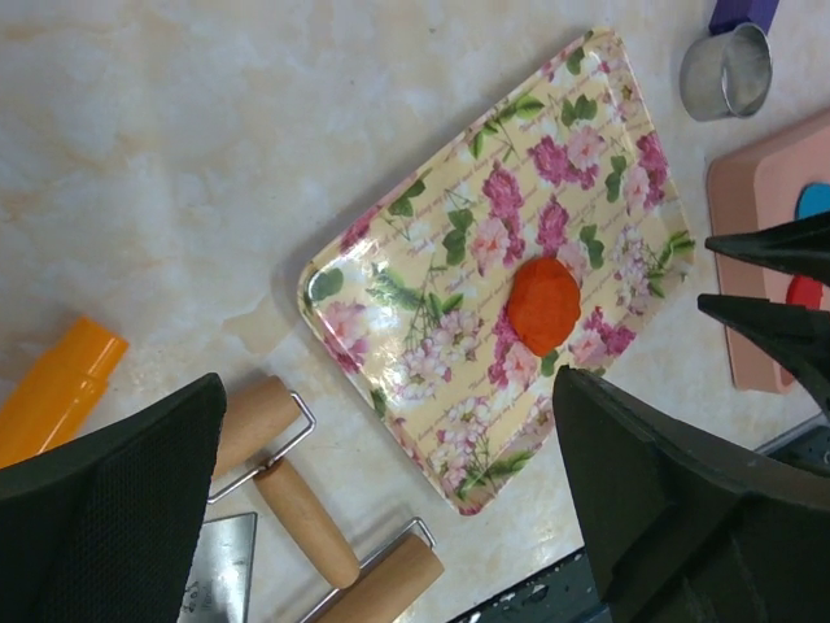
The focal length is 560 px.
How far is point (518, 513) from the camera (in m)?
0.423
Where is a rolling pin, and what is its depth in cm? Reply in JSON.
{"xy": [263, 409], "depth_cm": 28.4}
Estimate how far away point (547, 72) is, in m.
0.377
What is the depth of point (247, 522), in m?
0.316
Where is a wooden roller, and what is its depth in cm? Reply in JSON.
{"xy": [305, 519], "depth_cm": 30.7}
